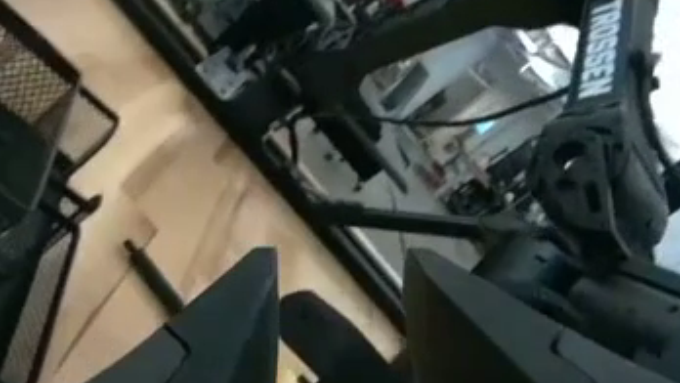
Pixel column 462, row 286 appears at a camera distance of 9.1 cm.
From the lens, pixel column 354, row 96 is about 67.7 cm away.
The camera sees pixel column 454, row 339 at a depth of 8.5 cm.
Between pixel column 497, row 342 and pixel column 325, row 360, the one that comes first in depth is pixel column 497, row 342.
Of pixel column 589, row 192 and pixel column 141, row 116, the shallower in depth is pixel column 589, row 192.
